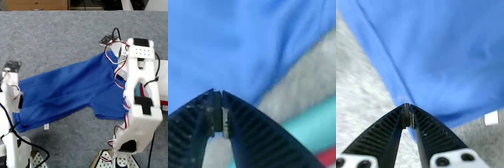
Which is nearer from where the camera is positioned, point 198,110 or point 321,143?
point 198,110

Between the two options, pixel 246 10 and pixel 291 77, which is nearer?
pixel 246 10

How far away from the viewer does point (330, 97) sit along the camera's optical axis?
172 millimetres

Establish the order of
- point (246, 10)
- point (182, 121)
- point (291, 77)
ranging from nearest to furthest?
point (182, 121)
point (246, 10)
point (291, 77)

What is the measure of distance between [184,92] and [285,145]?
9.2 cm

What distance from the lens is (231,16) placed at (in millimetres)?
152

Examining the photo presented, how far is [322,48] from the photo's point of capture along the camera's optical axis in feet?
0.532

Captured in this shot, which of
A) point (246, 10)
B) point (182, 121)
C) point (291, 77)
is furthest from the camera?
point (291, 77)

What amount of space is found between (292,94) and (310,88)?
1.1cm

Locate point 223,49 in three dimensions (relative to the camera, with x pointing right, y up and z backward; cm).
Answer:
(-1.5, 1.9, -16.2)

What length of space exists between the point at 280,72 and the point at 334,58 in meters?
0.030

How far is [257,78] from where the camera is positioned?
17.2 cm

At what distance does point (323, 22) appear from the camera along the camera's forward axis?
15.4cm

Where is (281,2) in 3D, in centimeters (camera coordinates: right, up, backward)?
(1.5, 4.1, -14.9)

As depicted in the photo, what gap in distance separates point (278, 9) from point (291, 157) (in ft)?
0.266

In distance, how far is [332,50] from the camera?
16.3 cm

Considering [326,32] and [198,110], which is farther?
[326,32]

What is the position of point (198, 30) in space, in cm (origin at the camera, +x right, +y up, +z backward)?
(-2.8, 2.8, -15.6)

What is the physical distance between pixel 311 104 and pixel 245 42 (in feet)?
0.182

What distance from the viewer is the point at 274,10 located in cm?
15.1

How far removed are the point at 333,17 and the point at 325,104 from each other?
0.048 metres

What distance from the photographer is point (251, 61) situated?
0.166 m

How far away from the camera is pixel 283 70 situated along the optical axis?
16.9cm
